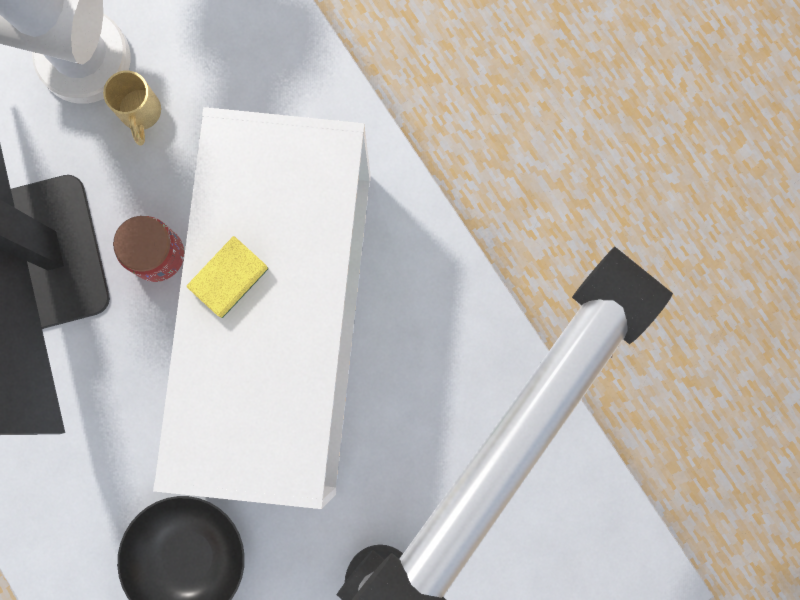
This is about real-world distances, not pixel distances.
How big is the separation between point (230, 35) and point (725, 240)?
1.26m

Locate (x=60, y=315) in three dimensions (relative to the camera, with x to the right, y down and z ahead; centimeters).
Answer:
(-50.6, 2.3, 154.9)

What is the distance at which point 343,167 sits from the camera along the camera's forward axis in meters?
1.31

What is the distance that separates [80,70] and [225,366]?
56.2 centimetres

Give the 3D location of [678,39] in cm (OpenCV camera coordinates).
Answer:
(64.3, -60.1, 240.1)

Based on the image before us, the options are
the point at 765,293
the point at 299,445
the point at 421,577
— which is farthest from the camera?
the point at 765,293

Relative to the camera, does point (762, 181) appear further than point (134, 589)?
Yes

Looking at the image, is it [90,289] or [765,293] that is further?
[765,293]

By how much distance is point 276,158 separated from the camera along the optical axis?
51.54 inches

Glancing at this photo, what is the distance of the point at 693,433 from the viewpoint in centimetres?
228.9

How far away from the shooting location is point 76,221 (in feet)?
5.14

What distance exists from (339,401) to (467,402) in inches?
7.46

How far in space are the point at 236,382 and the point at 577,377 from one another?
42.2 centimetres

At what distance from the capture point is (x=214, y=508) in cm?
148.3

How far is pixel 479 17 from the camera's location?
2408 millimetres

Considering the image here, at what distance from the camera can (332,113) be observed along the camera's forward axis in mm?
1597

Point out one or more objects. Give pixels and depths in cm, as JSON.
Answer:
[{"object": "mug", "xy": [129, 97], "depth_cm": 159.7}, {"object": "sponge", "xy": [227, 277], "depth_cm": 126.2}]

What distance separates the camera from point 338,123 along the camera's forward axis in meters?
1.31
